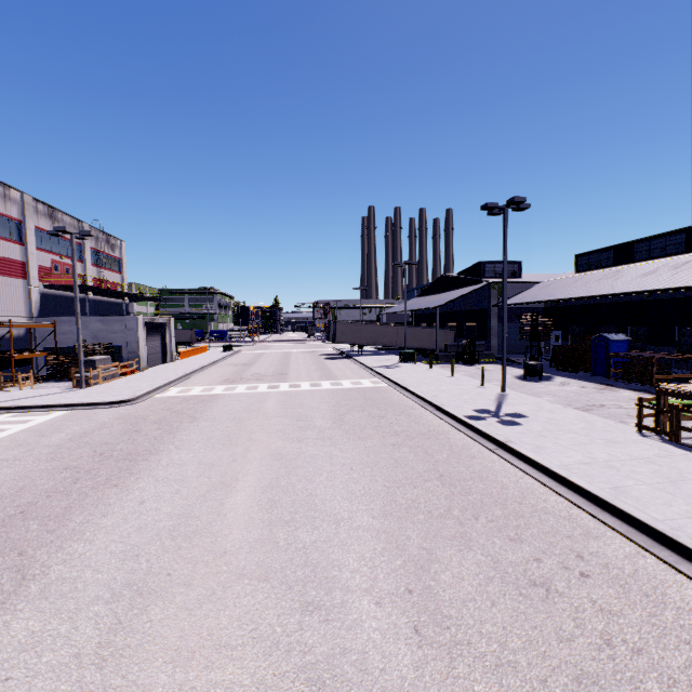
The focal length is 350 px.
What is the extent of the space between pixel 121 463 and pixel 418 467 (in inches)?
352

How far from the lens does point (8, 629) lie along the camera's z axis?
477 cm

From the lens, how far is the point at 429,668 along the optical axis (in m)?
4.12

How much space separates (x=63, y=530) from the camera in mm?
7102

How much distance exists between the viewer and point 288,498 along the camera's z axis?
8203 mm

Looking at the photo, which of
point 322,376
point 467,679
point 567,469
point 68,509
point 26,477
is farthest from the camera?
point 322,376

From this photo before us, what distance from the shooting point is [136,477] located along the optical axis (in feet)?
31.3

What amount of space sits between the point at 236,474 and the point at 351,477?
10.6ft

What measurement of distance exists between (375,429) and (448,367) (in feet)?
62.4

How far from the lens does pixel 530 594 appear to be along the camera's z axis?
521 cm

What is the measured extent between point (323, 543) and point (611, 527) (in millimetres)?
5626

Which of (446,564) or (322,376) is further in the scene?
(322,376)

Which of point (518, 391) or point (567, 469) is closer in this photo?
point (567, 469)

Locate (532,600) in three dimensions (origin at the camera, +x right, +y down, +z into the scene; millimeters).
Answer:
(2744, 3746, 5090)

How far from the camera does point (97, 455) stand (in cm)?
1123

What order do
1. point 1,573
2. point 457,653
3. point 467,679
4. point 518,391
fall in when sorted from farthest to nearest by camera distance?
point 518,391
point 1,573
point 457,653
point 467,679

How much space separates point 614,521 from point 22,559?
11.2 m

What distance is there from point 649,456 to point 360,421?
9.28 m

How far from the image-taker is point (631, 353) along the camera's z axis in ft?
71.6

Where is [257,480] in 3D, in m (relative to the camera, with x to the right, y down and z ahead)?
(-2.34, 3.58, 9.20)

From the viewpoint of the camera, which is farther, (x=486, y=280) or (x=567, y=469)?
(x=486, y=280)

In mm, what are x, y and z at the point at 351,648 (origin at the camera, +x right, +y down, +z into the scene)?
(76, 3842, 4398)

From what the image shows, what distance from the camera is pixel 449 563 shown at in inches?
232
